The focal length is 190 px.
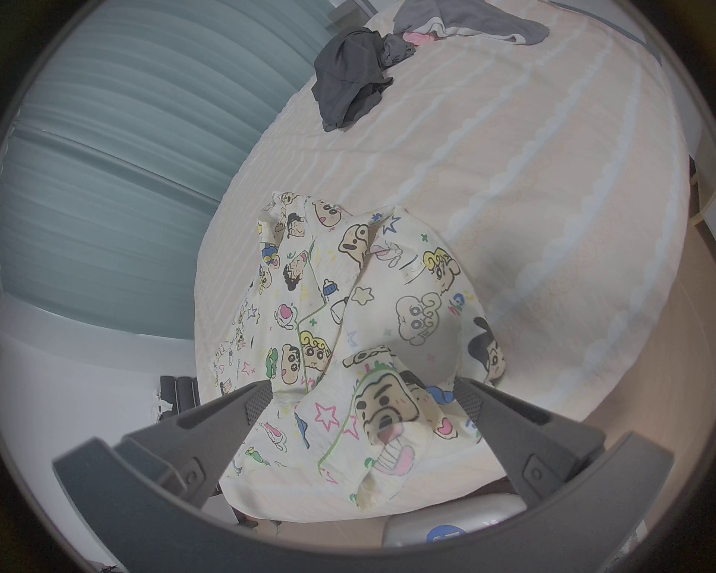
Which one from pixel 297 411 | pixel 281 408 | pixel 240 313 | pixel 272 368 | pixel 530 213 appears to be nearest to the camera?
pixel 530 213

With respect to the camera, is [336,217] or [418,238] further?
[336,217]

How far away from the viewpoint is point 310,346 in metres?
0.212

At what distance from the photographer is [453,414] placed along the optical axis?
99 millimetres

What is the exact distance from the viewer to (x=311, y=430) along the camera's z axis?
0.492 feet

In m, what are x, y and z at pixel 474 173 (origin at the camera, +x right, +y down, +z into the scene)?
(0.114, -0.111, 0.155)

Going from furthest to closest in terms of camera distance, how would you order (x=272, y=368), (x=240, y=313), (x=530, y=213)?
(x=240, y=313) → (x=272, y=368) → (x=530, y=213)

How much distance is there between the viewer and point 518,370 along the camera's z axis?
106mm

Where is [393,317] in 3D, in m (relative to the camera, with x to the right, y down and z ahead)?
(0.034, 0.028, 0.177)

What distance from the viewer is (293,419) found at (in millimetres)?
192

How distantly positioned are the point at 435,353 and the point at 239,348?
38.0cm

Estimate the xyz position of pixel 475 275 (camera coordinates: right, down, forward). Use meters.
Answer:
(0.095, -0.009, 0.141)

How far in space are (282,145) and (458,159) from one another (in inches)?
23.48

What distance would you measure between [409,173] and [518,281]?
6.41 inches

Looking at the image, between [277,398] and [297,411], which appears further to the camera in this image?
[277,398]

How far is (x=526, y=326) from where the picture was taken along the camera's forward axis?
11.0 cm

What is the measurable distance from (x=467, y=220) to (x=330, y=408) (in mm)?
199

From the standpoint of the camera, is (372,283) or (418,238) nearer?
(418,238)

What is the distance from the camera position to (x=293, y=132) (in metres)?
0.498

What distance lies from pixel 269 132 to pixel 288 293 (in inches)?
38.58

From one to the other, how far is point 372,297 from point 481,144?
20.4 cm

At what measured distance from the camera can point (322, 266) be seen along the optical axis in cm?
21.1

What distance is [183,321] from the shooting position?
5.345 ft
